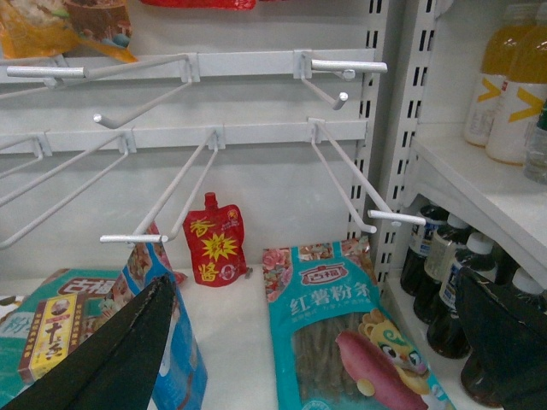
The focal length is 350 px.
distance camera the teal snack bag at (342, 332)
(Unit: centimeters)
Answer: Roughly 45.4 cm from the viewpoint.
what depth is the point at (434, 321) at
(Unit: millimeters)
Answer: The point at (434, 321) sits about 541 mm away.
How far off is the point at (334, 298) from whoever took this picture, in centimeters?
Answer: The depth is 51.1 cm.
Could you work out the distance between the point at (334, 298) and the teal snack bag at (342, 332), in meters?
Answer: Estimated: 0.065 m.
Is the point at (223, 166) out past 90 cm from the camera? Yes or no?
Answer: No
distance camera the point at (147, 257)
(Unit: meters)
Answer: Looks like 0.357 m.
